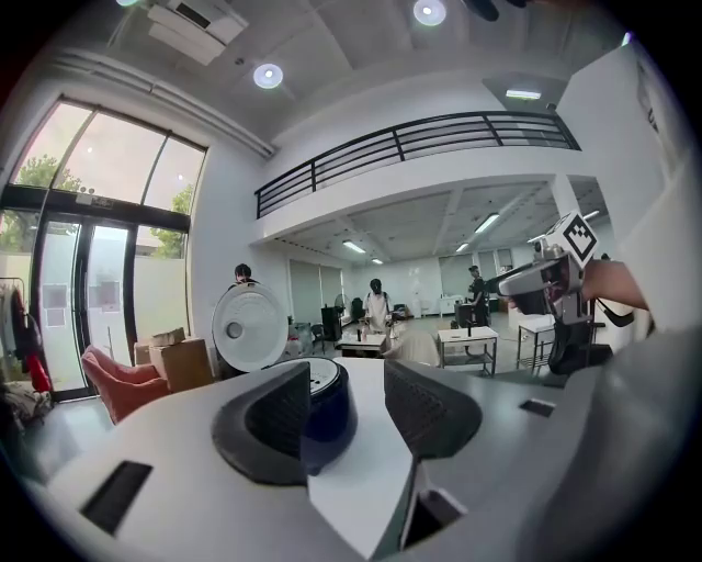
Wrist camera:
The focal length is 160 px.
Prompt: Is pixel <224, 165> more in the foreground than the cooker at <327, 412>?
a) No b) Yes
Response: a) No

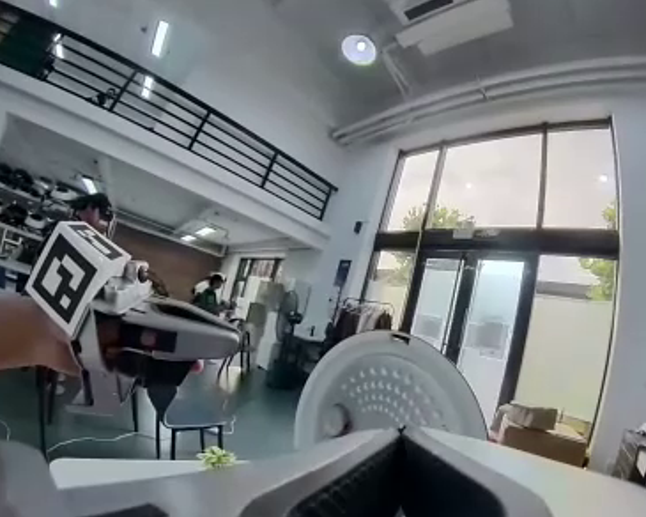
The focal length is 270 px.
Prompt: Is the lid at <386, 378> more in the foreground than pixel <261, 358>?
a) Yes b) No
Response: a) Yes

